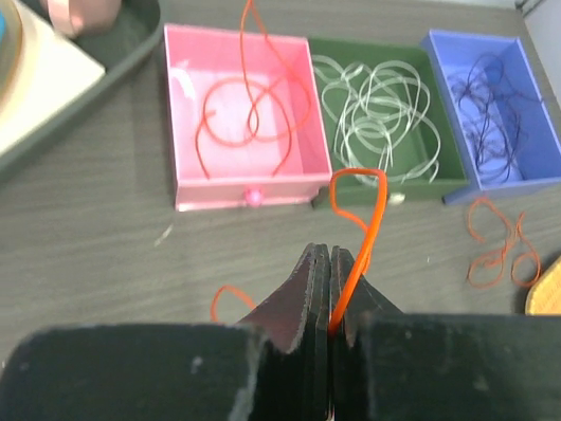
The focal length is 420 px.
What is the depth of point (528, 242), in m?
0.600
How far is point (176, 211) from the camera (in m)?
0.421
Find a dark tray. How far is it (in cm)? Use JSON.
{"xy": [119, 50], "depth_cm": 44.6}
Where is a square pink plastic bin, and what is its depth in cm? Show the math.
Pixel: (203, 55)
Edges: (171, 117), (320, 109)
Apparent size = sqrt((320 - 171)^2 + (117 - 109)^2) = 149 px
Actual size: about 16.1 cm
Distance = focal length * actual size / apparent size = 420 * 16.1 / 149 = 45.4 cm
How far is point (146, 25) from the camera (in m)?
0.452
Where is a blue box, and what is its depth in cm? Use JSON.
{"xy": [511, 152], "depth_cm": 63.3}
